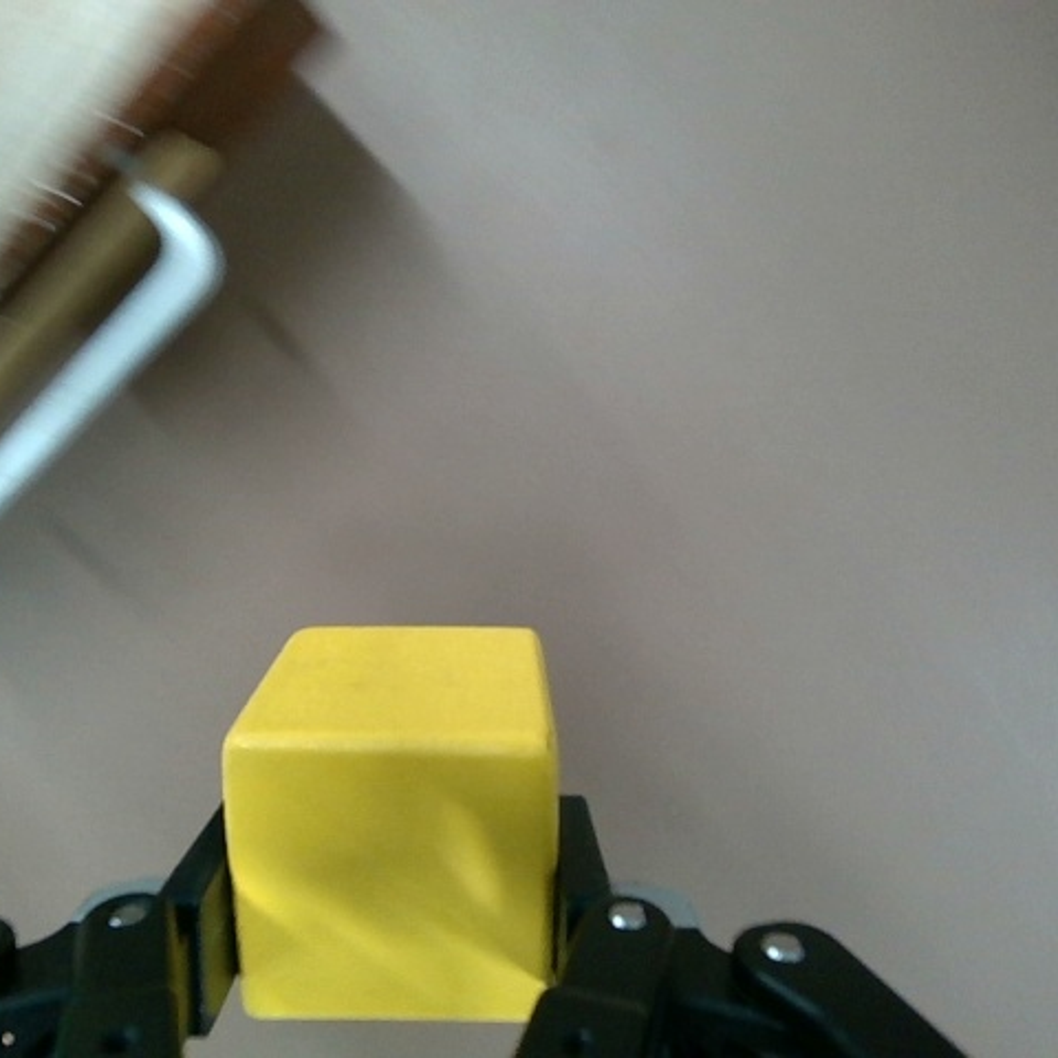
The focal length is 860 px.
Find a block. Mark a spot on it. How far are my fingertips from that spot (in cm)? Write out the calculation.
Where the fingertips would meet: at (410, 843), depth ≈ 16.4 cm
Block: at (389, 765), depth ≈ 14.2 cm
Ahead = object depth − fingertip depth = 14.2 − 16.4 = -2.2 cm
Right of the fingertips ≈ -0.2 cm
Down from the fingertips ≈ -2.1 cm
Total distance = √(ahead² + right² + down²) = √((-2.2)² + (-0.2)² + (-2.1)²) = 3.0 cm
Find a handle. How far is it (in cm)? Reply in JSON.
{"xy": [184, 276], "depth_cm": 29.3}
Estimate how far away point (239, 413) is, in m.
0.453
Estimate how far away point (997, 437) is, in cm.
40.8
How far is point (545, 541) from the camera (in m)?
0.445
